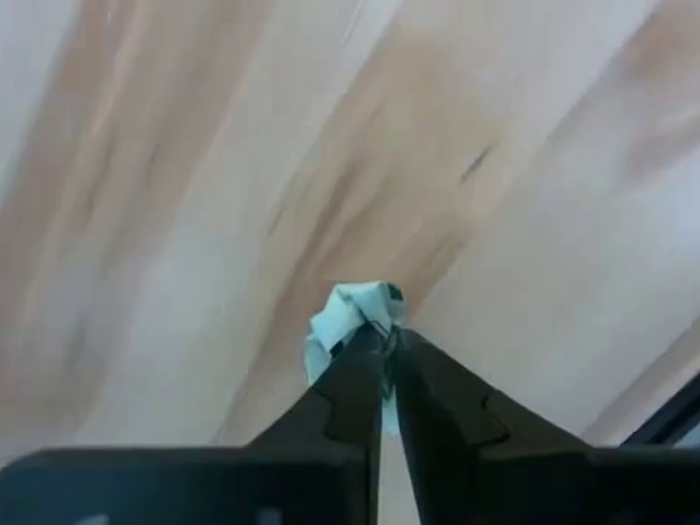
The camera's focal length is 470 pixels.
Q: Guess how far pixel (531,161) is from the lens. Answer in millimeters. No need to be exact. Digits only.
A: 105
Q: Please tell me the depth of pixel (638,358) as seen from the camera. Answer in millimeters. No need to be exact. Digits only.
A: 142
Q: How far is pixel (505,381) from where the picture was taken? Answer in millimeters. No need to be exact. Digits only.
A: 136
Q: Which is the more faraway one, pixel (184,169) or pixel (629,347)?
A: pixel (629,347)
